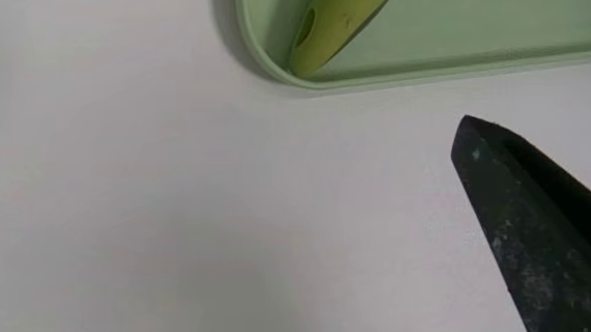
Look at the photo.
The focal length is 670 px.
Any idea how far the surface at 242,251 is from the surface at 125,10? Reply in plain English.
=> About 11.2cm apart.
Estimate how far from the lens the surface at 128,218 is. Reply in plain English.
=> It's roughly 26.6cm from the lens.
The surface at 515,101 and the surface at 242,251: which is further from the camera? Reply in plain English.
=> The surface at 515,101 lies farther out.
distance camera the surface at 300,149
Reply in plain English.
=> Roughly 30.0cm from the viewpoint.
